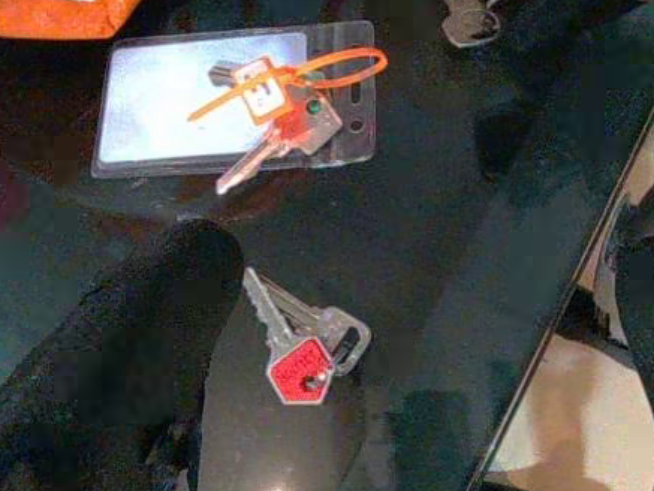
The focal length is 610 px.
Q: Distance of the surface at (327,83) relative to the red tag at pixel (303,355)?
A: 9.9 centimetres
Q: Is the red tag at pixel (303,355) nearer the camera than the surface at (603,439), or is it the reverse?
A: The red tag at pixel (303,355)
Q: Guess how far the surface at (327,83) is from the lens.
A: 22.3 centimetres
